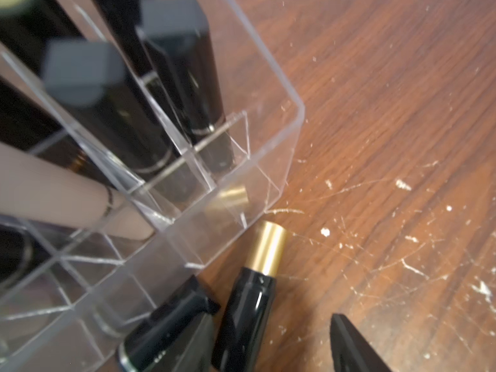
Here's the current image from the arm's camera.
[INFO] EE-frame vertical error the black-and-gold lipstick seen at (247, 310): Up by 0.003 meters
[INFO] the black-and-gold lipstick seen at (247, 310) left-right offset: Left by 0.009 meters
